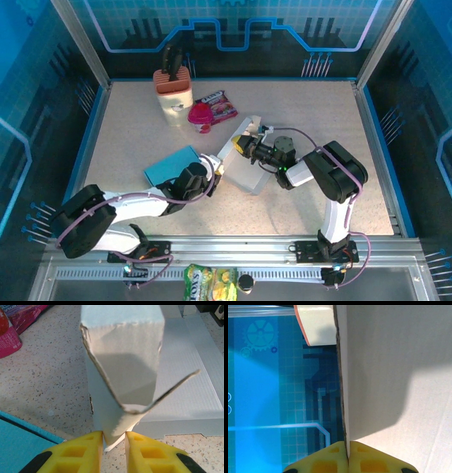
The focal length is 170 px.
depth of the spot at <275, 419>
71.0 cm
What depth would a depth sensor at the camera report for the spot at <296, 411>?
71.1 cm
is the spot at <273, 372> nearer to camera compared to the spot at <346, 466>
nope
Along the viewing direction, how far away is the spot at <258, 349>?
72.7 cm
The spot at <296, 411> from the spot at <258, 349>, distance?
31.6 cm
Does the spot at <265, 314> fall at a range of less than 100 cm from the camera?
yep
Can you measure the spot at <265, 314> to the spot at <275, 419>?
45.1 cm
